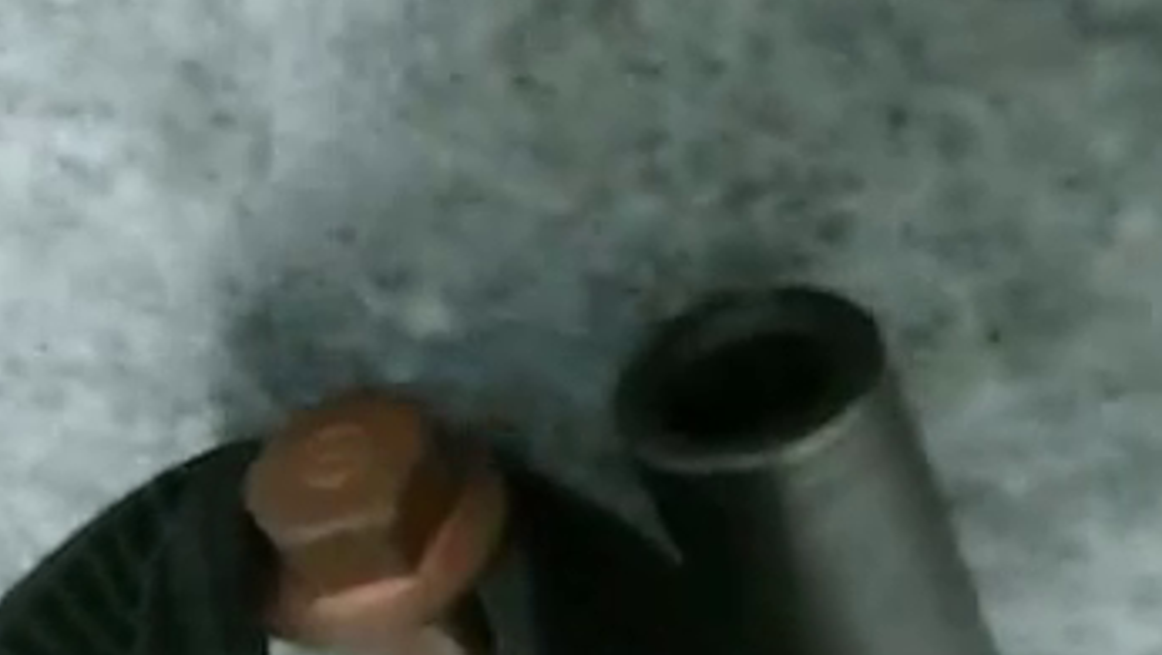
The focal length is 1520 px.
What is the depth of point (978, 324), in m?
0.105
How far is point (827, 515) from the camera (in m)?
0.093
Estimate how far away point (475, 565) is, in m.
0.102
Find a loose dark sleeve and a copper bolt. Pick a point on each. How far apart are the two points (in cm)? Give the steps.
Loose dark sleeve: at (817, 508), depth: about 9.3 cm
Copper bolt: at (381, 508), depth: about 9.6 cm
Difference across the image: about 2.7 cm
Depth difference = 9.6 - 9.3 = 0.3 cm
Straight-line distance = sqrt(difference across the image^2 + depth difference^2) = sqrt(2.7^2 + 0.3^2) = 2.7 cm
